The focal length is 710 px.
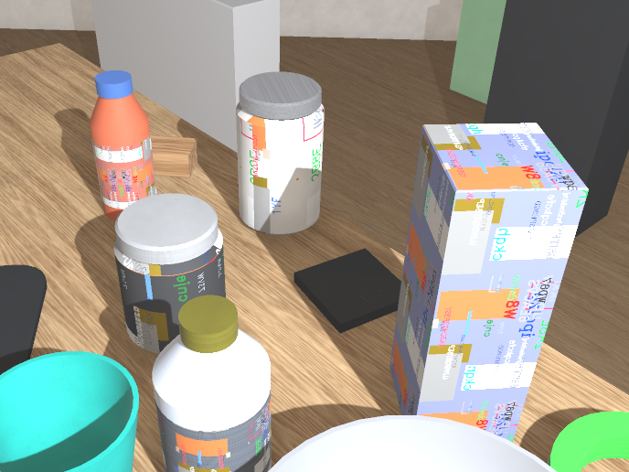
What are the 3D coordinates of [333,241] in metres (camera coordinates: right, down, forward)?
(0.017, 0.004, 0.636)

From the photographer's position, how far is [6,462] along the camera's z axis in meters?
0.395

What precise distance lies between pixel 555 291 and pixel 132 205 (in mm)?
286

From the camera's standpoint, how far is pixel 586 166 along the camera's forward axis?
187.2 cm

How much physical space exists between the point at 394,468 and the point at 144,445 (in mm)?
161

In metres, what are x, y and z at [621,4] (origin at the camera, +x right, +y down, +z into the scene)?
(0.716, -0.541, 1.644)

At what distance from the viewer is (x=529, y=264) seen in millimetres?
371

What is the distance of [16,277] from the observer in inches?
22.20

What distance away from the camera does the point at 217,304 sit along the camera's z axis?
14.44 inches

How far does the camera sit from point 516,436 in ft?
1.523

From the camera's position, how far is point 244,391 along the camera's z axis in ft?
1.194

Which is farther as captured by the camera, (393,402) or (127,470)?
(393,402)

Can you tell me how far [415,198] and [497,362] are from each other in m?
0.107

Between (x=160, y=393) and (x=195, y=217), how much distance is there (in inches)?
6.00

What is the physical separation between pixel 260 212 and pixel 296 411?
0.673 ft

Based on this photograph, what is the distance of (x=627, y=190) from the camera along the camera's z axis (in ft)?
7.395

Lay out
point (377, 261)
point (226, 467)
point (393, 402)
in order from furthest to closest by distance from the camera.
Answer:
point (377, 261)
point (393, 402)
point (226, 467)

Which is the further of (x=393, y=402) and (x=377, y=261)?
(x=377, y=261)

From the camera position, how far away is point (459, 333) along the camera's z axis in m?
0.395

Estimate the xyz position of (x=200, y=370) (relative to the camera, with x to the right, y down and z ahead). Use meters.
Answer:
(-0.058, 0.068, 0.358)

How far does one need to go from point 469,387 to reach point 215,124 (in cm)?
170.6

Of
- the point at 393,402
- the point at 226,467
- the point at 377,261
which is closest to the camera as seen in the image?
the point at 226,467
